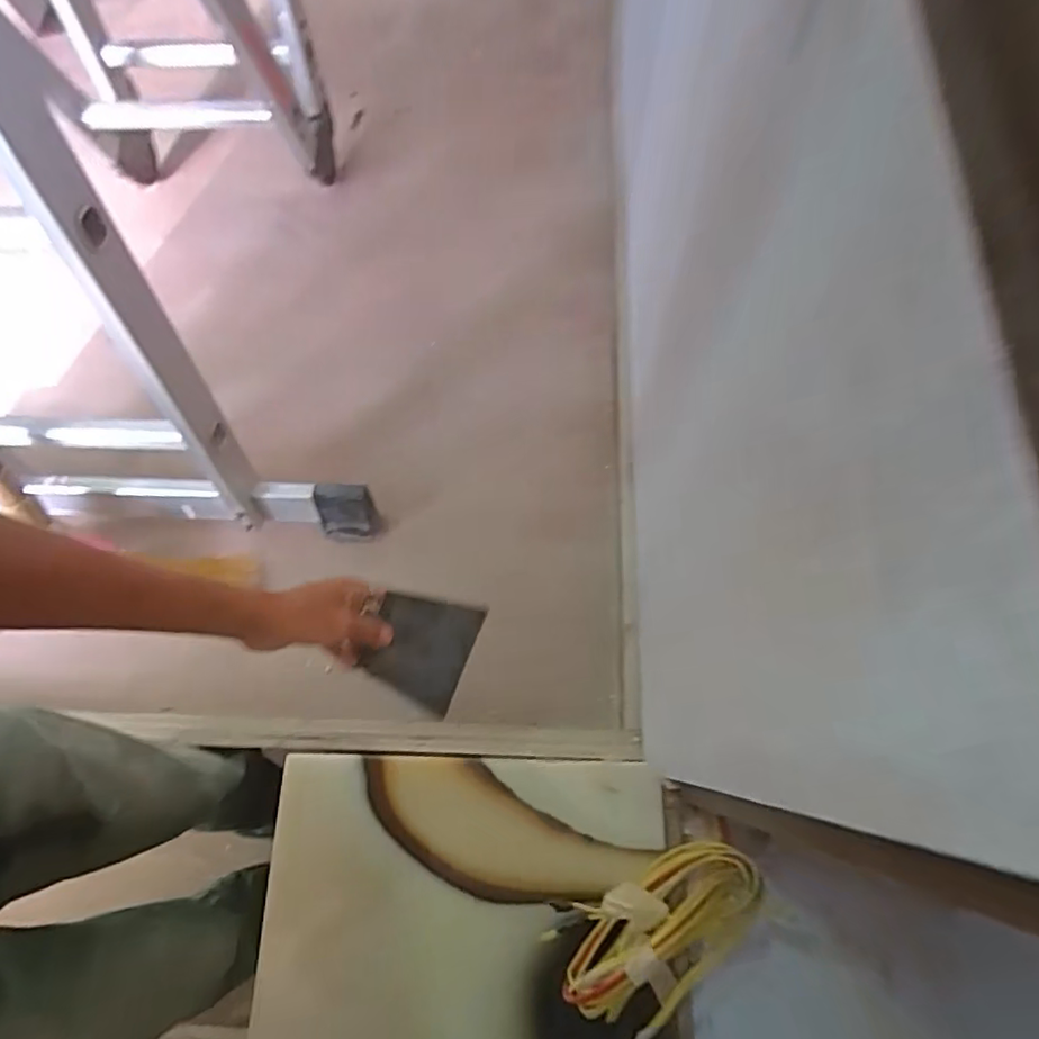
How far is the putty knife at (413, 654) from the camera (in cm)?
59.8
